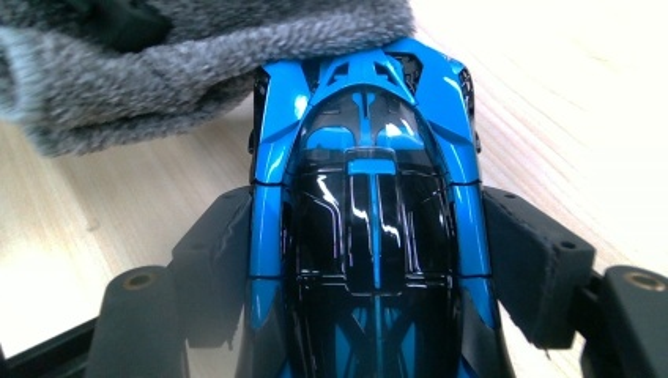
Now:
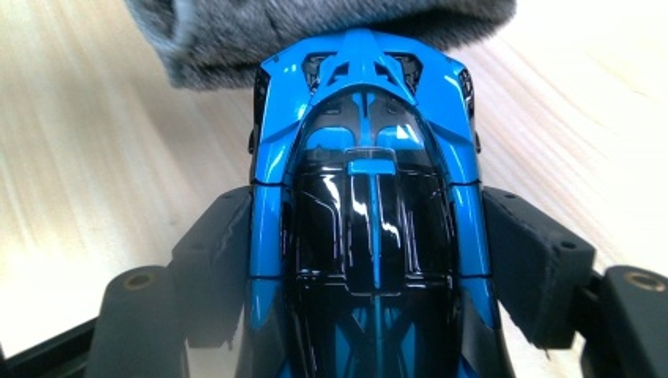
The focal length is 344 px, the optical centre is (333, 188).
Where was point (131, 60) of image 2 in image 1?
hidden
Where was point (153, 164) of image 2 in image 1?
[69, 164]
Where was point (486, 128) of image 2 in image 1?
hidden
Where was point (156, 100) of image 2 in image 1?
hidden
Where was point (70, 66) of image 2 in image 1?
out of view
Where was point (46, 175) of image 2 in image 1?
out of view
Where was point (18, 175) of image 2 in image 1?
out of view
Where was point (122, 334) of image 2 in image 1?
on the gripper
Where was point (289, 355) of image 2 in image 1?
on the gripper
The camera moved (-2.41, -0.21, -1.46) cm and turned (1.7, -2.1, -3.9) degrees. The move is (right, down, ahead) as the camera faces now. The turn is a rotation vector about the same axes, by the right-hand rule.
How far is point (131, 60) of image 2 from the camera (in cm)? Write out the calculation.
Match in image 1: hidden, so can't triangulate
Depth ≈ 21.7 cm
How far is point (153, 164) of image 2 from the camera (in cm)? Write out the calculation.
Match in image 1: (69, 164)
Lens distortion: small
Without the rotation = (69, 164) rotated by (-1.7, 2.1, 3.9) degrees = (91, 158)
Parallax in x = 91 - 153 = -62 px
Pixels from centre = 91 - 333 = -242 px
Depth = (focal length × move right - pixels from centre × move ahead) / parallax = (344 × (-2.41) - (-242) × (-1.46)) / (-62) = (-829.04 - 353.32) / (-62) = -1182.36 / (-62) = 19.1 cm
